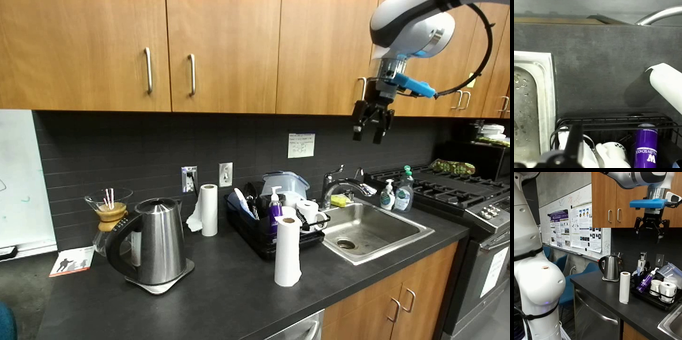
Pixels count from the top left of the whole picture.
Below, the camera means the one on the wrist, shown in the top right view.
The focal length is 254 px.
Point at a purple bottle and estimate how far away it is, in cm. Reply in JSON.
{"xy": [646, 159], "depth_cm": 53.1}
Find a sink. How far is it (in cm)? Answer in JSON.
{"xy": [547, 100], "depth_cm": 59.0}
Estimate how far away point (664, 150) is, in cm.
56.1
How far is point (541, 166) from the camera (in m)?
0.115
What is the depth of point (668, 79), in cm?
53.1
